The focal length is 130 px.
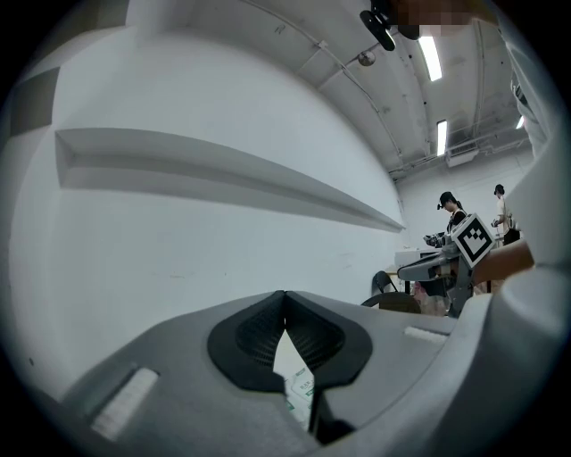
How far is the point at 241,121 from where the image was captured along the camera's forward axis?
1.576ft

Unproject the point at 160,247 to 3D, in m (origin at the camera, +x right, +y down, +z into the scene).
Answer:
(-0.435, 0.073, 0.366)

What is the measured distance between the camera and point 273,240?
65.7cm

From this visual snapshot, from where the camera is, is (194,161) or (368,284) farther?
(368,284)

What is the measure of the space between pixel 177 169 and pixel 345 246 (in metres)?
1.199

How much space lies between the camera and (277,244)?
66.4 cm

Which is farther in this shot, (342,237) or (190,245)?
(342,237)

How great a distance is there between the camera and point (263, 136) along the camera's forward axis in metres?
0.539

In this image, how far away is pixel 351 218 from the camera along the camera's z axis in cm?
124.4

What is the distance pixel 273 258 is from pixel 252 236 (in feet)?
0.483

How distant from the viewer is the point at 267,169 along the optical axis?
0.584m

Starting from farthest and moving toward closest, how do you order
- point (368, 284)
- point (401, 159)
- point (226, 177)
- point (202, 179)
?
point (401, 159) → point (368, 284) → point (226, 177) → point (202, 179)

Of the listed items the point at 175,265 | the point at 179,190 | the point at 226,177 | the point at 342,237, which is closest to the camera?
the point at 175,265

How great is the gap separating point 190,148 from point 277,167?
1.195 ft

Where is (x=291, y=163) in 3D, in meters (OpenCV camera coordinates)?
(0.029, -0.301, 0.606)

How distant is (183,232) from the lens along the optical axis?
0.426 meters

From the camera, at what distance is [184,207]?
44.2 centimetres

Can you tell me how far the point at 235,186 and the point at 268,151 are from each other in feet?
0.715

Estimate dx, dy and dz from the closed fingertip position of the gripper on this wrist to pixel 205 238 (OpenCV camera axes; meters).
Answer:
(-0.314, -0.007, 0.363)

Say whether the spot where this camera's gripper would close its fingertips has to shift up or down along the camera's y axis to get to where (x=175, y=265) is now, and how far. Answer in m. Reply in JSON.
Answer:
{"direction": "down", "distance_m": 0.083}

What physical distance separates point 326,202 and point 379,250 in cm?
128.8

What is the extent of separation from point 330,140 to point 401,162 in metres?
3.384

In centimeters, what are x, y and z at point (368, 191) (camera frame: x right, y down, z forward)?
(88.3, -37.8, 128.2)

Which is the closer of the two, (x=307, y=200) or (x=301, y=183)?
(x=301, y=183)

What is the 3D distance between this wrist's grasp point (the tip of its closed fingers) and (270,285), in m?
0.538

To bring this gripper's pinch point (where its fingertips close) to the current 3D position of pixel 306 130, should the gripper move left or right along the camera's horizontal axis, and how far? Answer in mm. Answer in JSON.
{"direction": "right", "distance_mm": 135}

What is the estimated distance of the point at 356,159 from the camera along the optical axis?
1.332 meters
